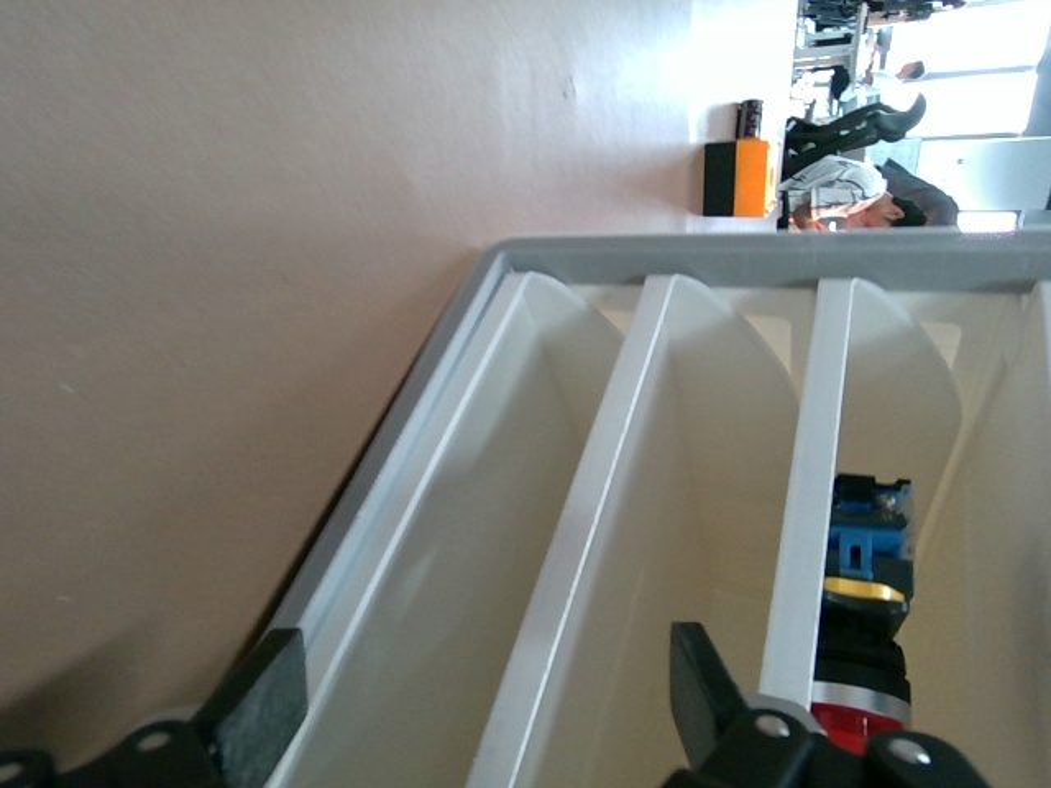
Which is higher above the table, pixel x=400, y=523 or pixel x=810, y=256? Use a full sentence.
The one that's higher is pixel x=810, y=256.
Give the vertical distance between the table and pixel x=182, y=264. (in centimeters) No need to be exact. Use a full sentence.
Pixel x=182, y=264 is 0 centimetres above the table.
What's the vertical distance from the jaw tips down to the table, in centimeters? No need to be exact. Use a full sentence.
The tool tip's height over the table is 8 centimetres.
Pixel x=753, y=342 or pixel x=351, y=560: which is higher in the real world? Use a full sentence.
Of pixel x=753, y=342 and pixel x=351, y=560, pixel x=753, y=342 is higher.
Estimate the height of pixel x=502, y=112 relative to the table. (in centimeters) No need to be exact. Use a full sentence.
Relative to the table, the height of pixel x=502, y=112 is 0 centimetres.
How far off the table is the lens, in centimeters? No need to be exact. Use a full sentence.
The lens's height over the table is 16 centimetres.
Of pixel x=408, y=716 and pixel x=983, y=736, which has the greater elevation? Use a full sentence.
Of pixel x=408, y=716 and pixel x=983, y=736, pixel x=983, y=736 is higher.
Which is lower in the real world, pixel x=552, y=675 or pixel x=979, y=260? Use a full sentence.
The one that's lower is pixel x=552, y=675.
